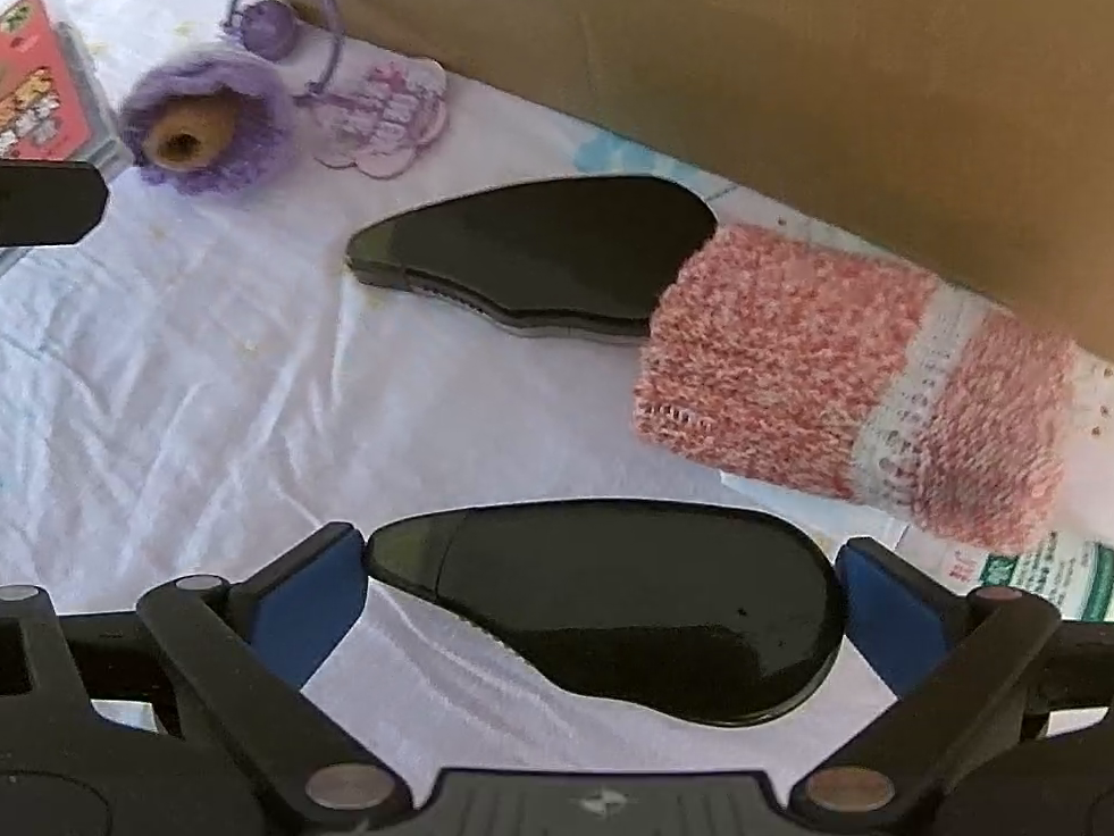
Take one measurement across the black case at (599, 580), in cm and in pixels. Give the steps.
Actual size: about 3.0 cm
Edges: (582, 696), (612, 499)
Size in the image = sqrt((612 - 582)^2 + (696 - 499)^2) = 199 px
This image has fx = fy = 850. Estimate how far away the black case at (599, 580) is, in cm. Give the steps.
Depth = focal length * actual size / size in the image = 850 * 3.0 / 199 = 12.8 cm
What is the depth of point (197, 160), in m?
0.19
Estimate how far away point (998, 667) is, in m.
0.07
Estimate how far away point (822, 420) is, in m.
0.14
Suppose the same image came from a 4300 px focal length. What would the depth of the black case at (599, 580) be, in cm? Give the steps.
Depth = focal length * actual size / size in the image = 4300 * 3.0 / 199 = 64.8 cm
